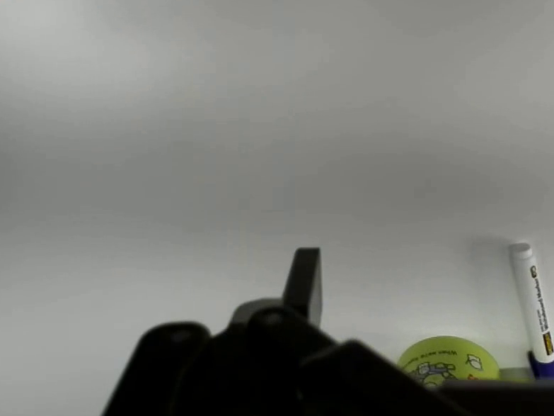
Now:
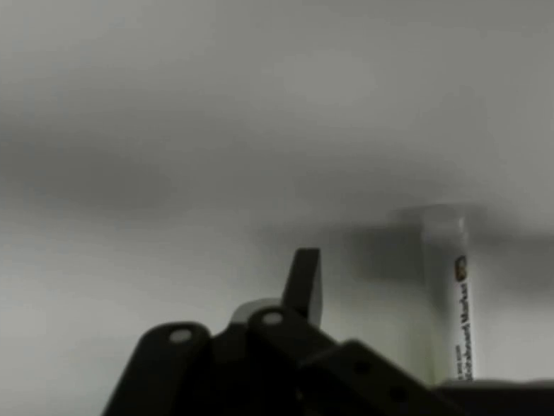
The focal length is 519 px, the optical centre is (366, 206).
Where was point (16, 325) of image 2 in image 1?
hidden
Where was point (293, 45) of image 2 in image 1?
[445, 182]
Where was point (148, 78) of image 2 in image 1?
[383, 204]
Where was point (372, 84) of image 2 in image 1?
[481, 194]
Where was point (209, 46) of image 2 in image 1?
[409, 188]
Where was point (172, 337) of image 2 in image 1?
on the gripper
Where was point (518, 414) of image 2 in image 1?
on the gripper
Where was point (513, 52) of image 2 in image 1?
[541, 173]
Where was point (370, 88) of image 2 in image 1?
[480, 195]
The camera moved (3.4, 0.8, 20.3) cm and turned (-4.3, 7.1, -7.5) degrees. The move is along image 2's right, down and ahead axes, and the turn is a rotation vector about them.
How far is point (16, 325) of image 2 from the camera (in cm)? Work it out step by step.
Same point in image 1: hidden, so can't triangulate
Depth ≈ 20.9 cm
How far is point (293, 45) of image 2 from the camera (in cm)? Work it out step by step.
Same point in image 1: (445, 182)
Lens distortion: small
Without the rotation = (445, 182) rotated by (4.3, -7.1, 7.5) degrees = (385, 150)
Parallax in y = 150 - 45 = 105 px
Pixels from centre = 150 - 206 = -56 px
Depth = (focal length * move down - pixels from centre * move ahead) / parallax = (519 * 0.8 - (-56) * 20.3) / 105 = (415.2 - (-1136.8)) / 105 = 1552 / 105 = 14.8 cm
